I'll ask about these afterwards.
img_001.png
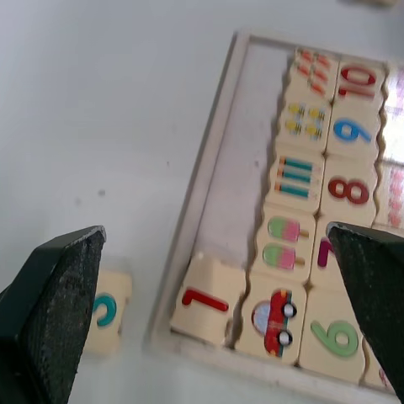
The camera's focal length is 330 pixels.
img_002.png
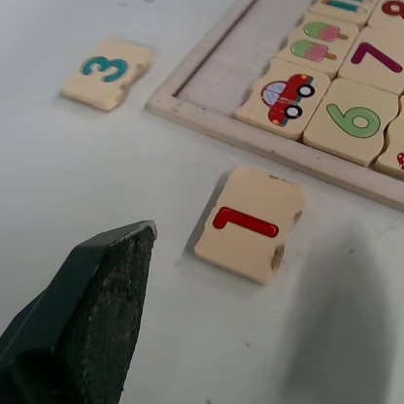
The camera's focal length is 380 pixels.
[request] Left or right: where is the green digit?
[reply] Right
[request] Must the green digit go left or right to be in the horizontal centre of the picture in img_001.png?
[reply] Left
